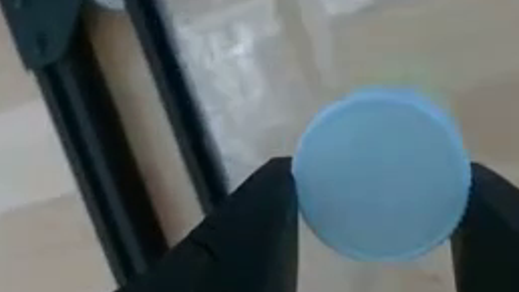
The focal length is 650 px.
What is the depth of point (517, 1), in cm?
20.0
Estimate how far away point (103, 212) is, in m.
0.29
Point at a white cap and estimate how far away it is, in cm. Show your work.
Location: (383, 160)
Endpoints: (294, 175), (469, 175)
Size in pixels = 469 − 294 = 175 px
Actual size ≈ 2.5 cm
Distance = focal length × actual size ÷ size in pixels = 650 × 2.5 ÷ 175 = 9.3 cm
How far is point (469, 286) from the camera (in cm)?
9.3
